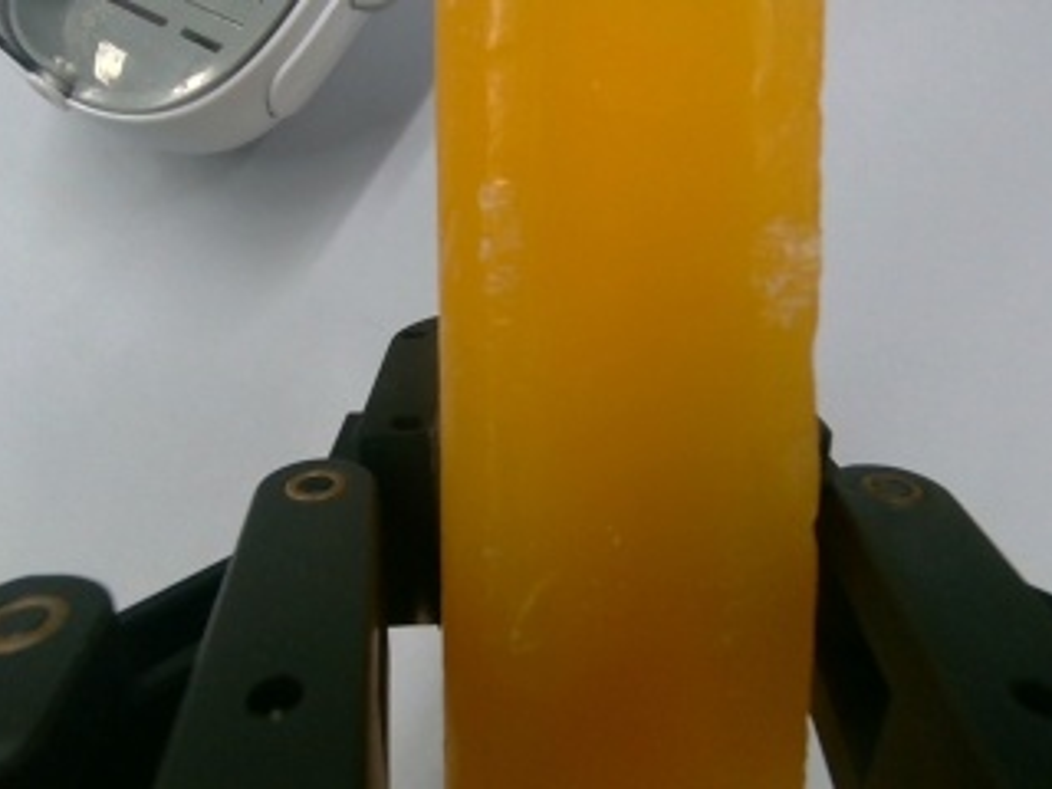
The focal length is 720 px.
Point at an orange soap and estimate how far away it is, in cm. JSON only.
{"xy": [629, 110], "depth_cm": 6.7}
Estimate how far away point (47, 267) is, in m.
0.207
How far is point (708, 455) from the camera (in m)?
0.069
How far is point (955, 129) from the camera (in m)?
0.216
